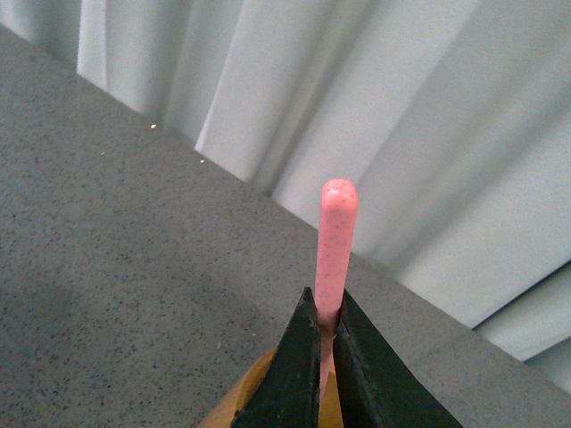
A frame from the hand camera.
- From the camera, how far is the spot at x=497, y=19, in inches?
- 10.5 inches
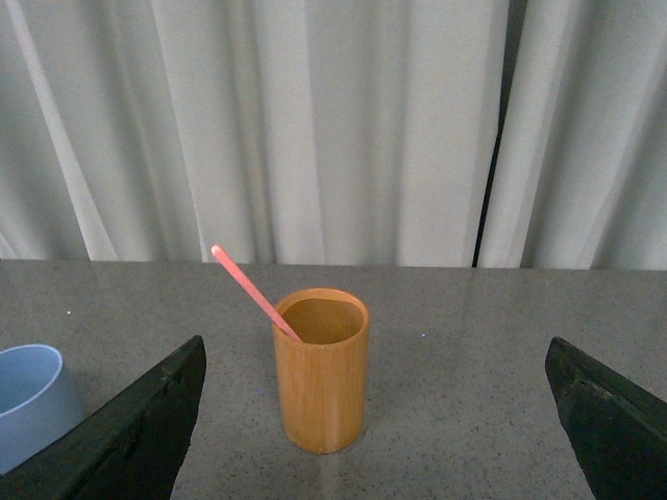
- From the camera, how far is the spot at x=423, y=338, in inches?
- 20.0 inches
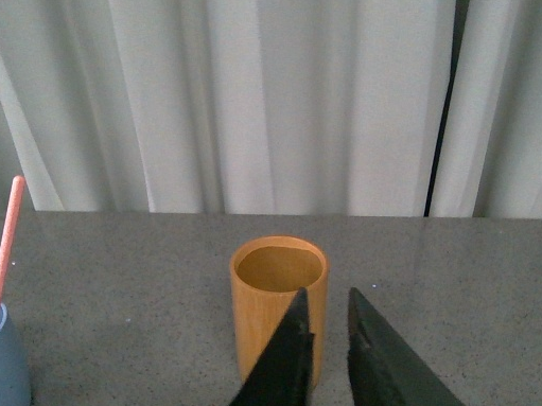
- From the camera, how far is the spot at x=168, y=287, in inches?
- 20.3 inches
